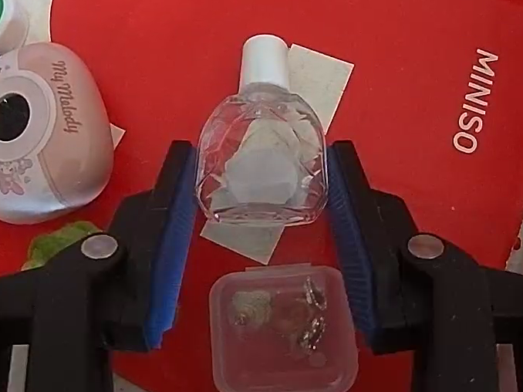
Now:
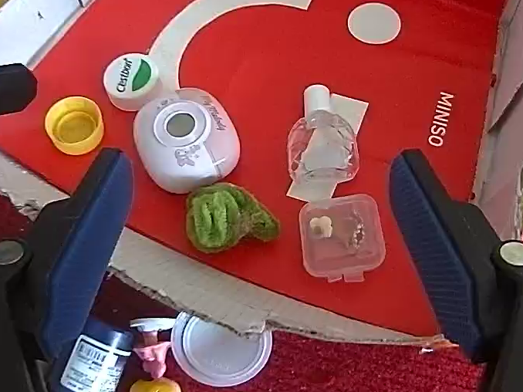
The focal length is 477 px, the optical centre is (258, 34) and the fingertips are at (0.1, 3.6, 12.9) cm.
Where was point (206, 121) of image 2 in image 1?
[49, 113]
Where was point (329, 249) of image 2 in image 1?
[260, 352]
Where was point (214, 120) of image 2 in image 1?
[62, 113]
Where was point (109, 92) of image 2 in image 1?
out of view
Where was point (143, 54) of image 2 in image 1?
out of view
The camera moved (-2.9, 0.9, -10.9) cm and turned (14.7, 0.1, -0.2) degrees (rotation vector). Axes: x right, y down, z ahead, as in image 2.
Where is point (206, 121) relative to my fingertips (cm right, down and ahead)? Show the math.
In image 1: (49, 113)
Lens distortion: large, but it mostly cancels out here
Without the rotation = (49, 113) rotated by (-14.7, -0.1, 0.2) degrees = (31, 247)
Shift in x = 31 - 206 = -175 px
Pixels from centre = 31 - 258 = -227 px
Depth = (focal length * move right - pixels from centre * move ahead) / shift = (477 * (-2.9) - (-227) * (-10.9)) / (-175) = (-1383.3 - 2474.3) / (-175) = -3857.6 / (-175) = 22.0 cm
Right of the camera = (x - centre x) * depth / focal length = (206 - 258) * 22.0 / 477 = -2.4 cm
Down from the camera = (y - centre y) * depth / focal length = (121 - 34) * 22.0 / 477 = 4.0 cm
Offset = (right, down, depth) - fingertips = (-2.4, 4.0, 22.0) - (0.1, 3.6, 12.9) = (-2.5, 0.4, 9.1) cm
Would the fingertips close on that exact spot? no
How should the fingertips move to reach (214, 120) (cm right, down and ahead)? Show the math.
In image 1: (62, 113)
Lens distortion: large, but it mostly cancels out here
Without the rotation = (62, 113) rotated by (-14.7, -0.1, 0.2) degrees = (45, 247)
Shift in x = 45 - 214 = -169 px
Pixels from centre = 45 - 258 = -213 px
Depth = (focal length * move right - pixels from centre * move ahead) / shift = (477 * (-2.9) - (-213) * (-10.9)) / (-169) = (-1383.3 - 2321.7) / (-169) = -3705 / (-169) = 21.9 cm
Right of the camera = (x - centre x) * depth / focal length = (214 - 258) * 21.9 / 477 = -2.0 cm
Down from the camera = (y - centre y) * depth / focal length = (120 - 34) * 21.9 / 477 = 3.9 cm
Offset = (right, down, depth) - fingertips = (-2.0, 3.9, 21.9) - (0.1, 3.6, 12.9) = (-2.1, 0.3, 9.0) cm
Would the fingertips close on that exact spot? no
